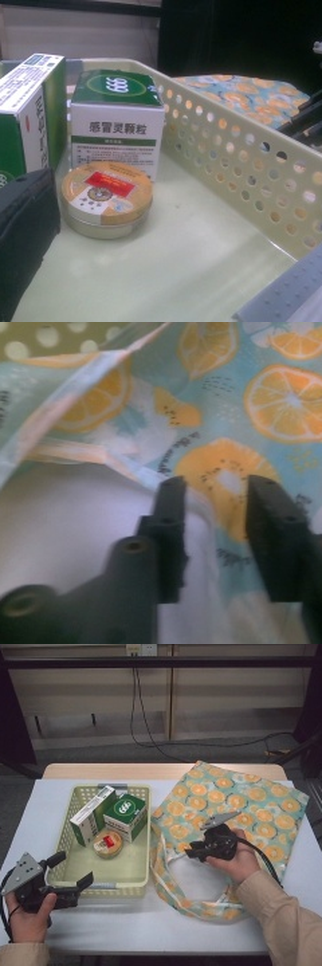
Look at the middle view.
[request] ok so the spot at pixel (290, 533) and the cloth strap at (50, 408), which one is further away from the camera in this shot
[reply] The cloth strap at (50, 408).
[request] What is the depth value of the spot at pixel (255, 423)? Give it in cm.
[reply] 13.2 centimeters.
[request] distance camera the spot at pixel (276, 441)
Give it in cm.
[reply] 12.5 centimeters.
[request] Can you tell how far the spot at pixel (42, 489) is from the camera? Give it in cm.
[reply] 14.2 centimeters.
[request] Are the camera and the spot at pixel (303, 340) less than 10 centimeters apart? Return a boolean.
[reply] False
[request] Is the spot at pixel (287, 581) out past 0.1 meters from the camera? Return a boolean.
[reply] False
